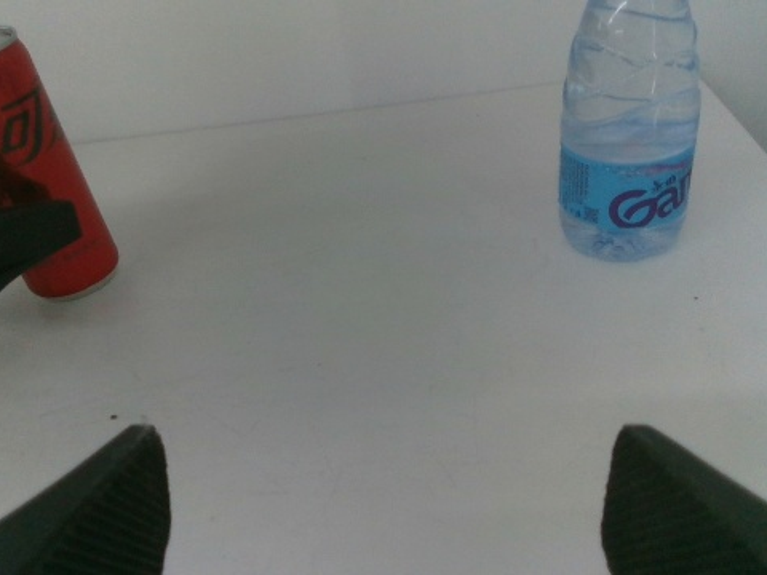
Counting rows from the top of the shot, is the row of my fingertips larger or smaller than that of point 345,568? smaller
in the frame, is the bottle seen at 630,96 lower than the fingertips no
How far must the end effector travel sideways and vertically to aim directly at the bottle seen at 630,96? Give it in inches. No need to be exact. right by 5 inches, up by 1 inch
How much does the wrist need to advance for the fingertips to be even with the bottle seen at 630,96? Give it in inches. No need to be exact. ~10 inches
